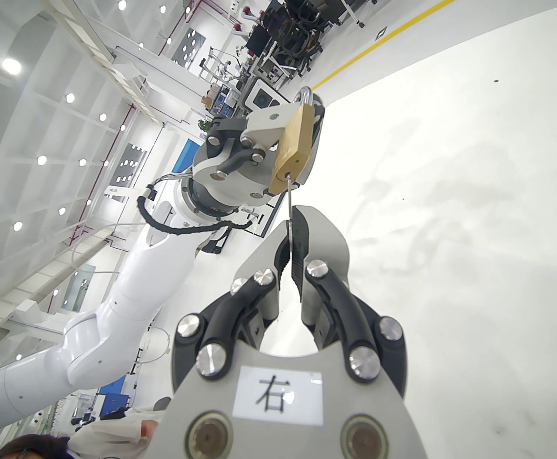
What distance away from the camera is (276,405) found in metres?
0.06

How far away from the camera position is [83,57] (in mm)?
3307

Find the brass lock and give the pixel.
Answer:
(294, 145)

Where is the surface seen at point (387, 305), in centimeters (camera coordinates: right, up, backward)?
(12.1, -10.3, -23.5)

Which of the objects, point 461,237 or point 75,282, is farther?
point 75,282

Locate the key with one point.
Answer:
(289, 194)

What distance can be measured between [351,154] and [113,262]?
636.4 centimetres

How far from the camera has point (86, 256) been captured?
4485 mm

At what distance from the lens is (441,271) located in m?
0.20

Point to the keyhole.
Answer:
(289, 177)

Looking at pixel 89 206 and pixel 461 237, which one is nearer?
pixel 461 237

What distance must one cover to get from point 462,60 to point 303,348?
0.47 metres

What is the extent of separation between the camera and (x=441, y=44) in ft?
4.12

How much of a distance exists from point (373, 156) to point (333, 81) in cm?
269.3

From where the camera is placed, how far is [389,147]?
1.057ft

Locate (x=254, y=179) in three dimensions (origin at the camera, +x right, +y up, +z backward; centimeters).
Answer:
(-2.4, 3.3, -18.3)

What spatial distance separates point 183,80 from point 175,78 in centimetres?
17.2

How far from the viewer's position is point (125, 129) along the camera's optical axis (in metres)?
5.12

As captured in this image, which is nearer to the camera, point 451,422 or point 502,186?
point 451,422

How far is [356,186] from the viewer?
0.35 metres
